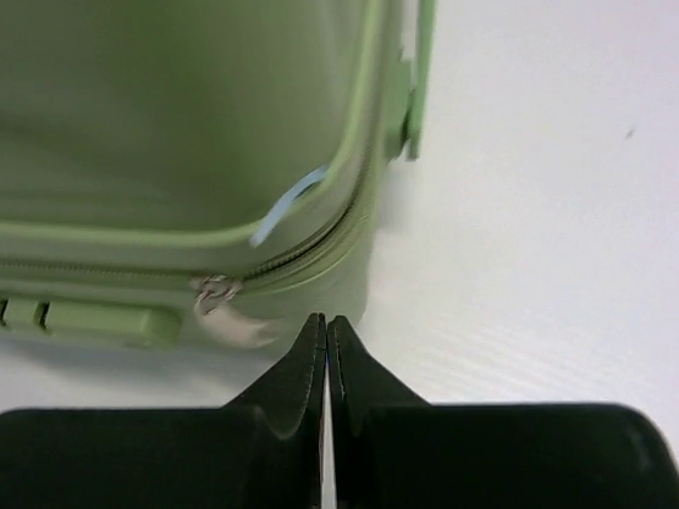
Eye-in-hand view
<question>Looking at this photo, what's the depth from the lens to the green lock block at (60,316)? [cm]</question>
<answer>17.9 cm.</answer>
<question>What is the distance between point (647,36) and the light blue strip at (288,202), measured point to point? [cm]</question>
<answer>34.7 cm.</answer>
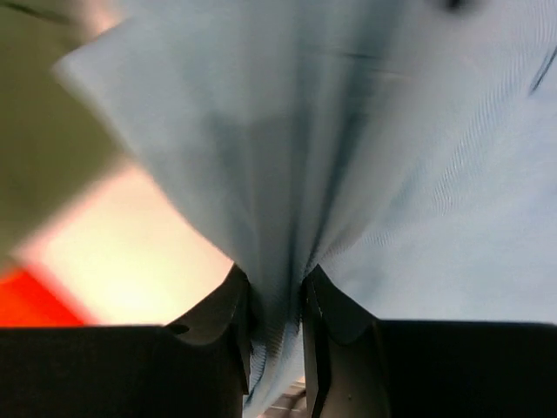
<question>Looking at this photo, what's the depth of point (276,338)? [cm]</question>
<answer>11.5 cm.</answer>
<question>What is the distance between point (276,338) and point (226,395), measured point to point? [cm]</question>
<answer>5.7 cm.</answer>
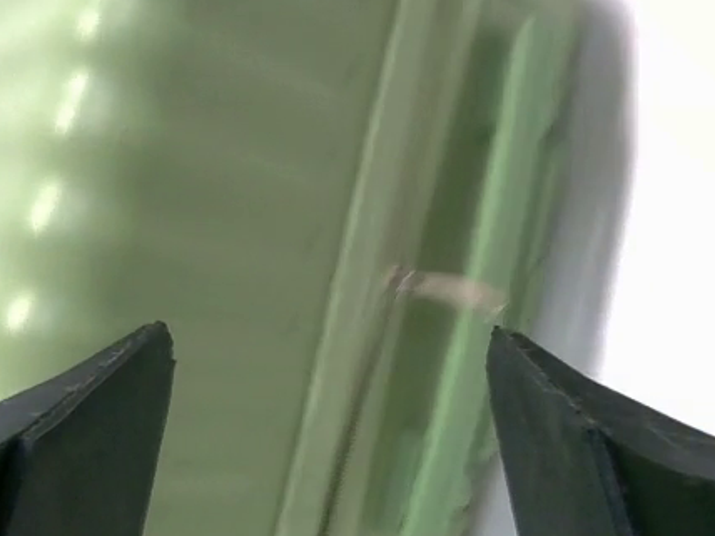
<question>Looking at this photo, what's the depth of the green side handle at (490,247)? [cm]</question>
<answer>27.4 cm.</answer>
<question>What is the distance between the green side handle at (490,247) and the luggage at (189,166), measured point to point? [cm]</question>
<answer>13.3 cm.</answer>
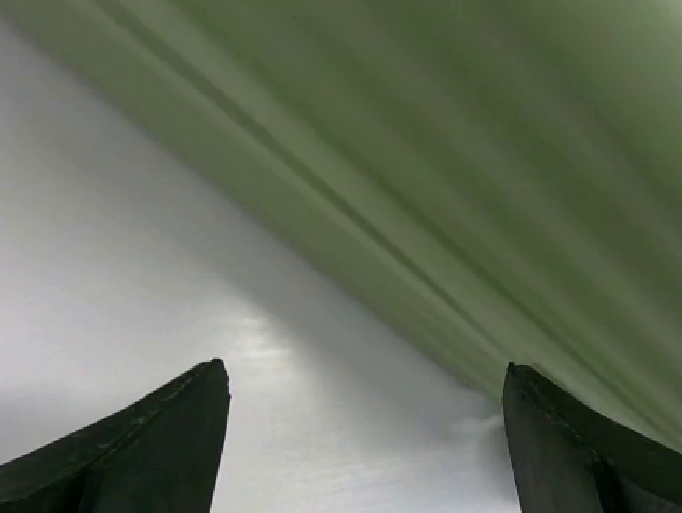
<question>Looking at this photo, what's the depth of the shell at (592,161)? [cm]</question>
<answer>14.7 cm.</answer>
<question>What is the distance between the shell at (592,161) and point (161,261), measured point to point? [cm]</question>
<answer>22.8 cm.</answer>
